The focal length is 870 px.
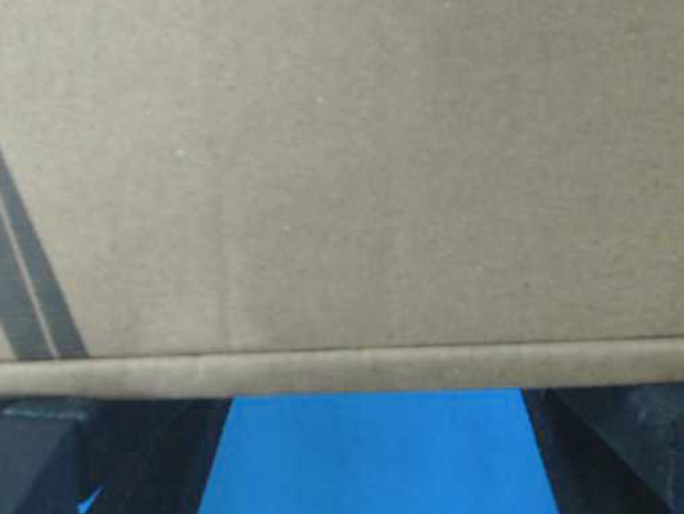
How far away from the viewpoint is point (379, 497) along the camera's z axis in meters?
0.322

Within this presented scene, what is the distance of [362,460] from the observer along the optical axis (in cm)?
31.8

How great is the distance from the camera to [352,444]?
1.040ft

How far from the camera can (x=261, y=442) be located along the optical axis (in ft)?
1.037

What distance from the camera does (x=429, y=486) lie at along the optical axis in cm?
32.0

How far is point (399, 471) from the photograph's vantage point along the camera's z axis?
319 millimetres

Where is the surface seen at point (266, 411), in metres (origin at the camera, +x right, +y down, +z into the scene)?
(-0.027, 0.055, 0.315)

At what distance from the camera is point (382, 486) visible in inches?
12.62

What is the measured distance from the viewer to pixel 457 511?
1.054ft

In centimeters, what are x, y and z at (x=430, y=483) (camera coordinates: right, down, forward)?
(3.3, 8.3, 32.0)

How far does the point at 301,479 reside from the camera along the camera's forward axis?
32.0 centimetres

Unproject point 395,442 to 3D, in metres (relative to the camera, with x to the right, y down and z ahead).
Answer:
(0.020, 0.067, 0.317)
